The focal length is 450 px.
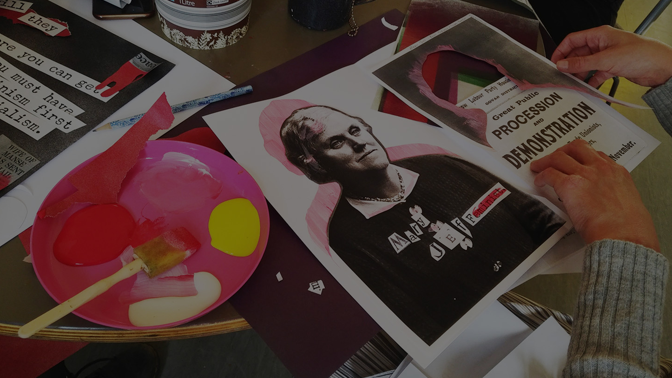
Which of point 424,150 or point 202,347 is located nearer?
point 424,150

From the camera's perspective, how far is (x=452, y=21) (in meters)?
0.72

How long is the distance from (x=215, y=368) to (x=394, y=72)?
2.67ft

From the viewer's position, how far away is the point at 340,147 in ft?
1.75

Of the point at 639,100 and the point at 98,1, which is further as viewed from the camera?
the point at 639,100

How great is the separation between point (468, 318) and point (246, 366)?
2.57 feet

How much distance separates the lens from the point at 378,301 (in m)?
0.43

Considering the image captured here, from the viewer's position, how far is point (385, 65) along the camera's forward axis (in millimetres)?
638

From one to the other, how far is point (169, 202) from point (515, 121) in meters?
0.46

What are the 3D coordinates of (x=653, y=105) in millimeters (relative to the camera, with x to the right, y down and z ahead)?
(508, -133, 722)

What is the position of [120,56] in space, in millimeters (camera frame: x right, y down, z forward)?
(-288, -176, 595)

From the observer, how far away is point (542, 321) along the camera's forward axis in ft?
2.21

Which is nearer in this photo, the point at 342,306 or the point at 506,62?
the point at 342,306

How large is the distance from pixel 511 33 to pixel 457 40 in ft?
0.37

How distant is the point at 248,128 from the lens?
21.1 inches

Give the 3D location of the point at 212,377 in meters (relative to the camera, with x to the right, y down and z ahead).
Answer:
(-0.29, 0.44, 1.04)

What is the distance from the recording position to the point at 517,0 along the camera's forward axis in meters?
0.77

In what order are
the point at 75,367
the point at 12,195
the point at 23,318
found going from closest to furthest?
the point at 23,318 → the point at 12,195 → the point at 75,367

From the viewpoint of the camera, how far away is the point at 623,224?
525 mm

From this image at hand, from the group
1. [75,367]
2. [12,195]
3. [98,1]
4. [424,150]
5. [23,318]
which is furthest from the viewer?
[75,367]

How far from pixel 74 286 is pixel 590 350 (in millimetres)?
517

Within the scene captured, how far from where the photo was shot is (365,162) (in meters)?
0.52

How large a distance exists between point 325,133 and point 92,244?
0.91 feet
